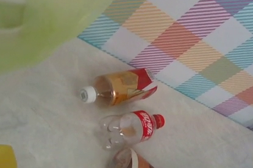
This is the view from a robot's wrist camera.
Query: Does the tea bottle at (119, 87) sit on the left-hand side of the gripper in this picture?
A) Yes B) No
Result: A
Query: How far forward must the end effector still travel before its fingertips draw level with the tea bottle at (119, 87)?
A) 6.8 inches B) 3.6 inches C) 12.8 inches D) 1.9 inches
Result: C
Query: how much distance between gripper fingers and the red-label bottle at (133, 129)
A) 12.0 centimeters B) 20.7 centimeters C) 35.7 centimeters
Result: C
